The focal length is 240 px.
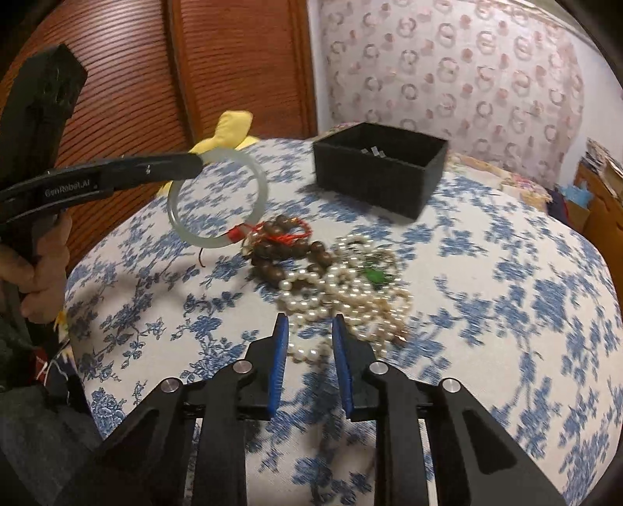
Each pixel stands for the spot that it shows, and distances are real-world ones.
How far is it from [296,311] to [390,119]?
7.119 feet

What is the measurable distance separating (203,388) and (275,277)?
110mm

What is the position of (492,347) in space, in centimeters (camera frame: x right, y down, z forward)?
(12.3, 5.8, 12.1)

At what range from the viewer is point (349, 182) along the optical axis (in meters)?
0.244

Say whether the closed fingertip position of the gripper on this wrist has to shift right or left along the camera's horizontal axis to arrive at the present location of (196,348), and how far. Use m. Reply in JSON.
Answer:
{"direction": "left", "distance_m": 0.080}

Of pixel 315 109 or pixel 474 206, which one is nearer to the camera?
pixel 474 206

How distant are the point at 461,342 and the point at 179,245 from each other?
267 millimetres

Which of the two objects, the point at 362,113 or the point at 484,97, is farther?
the point at 362,113

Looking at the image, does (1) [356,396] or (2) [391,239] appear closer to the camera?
(1) [356,396]

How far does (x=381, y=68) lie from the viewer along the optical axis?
1458 millimetres

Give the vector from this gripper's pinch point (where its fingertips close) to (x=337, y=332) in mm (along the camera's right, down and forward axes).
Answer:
(11, -5, -24)

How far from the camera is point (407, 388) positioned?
0.218ft

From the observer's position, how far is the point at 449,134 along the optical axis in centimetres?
154.0

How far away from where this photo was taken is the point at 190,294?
7.07 inches

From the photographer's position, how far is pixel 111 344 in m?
0.145

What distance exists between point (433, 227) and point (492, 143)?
1984 mm

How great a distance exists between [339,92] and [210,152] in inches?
90.04

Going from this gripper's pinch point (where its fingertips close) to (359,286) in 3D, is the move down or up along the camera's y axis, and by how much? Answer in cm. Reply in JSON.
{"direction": "up", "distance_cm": 2.0}

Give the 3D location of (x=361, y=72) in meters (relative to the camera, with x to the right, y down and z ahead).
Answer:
(0.442, -1.660, 1.581)

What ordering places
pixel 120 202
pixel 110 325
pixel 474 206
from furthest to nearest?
pixel 120 202 > pixel 474 206 > pixel 110 325

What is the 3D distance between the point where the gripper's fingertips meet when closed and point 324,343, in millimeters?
21

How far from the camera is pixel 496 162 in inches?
55.58

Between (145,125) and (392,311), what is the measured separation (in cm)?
91.9

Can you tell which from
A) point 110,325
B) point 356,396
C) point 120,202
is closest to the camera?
point 356,396

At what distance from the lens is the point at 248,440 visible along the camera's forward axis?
10.2 cm

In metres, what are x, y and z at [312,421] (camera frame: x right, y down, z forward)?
(0.001, 0.086, 0.109)

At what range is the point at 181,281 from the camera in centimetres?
19.1
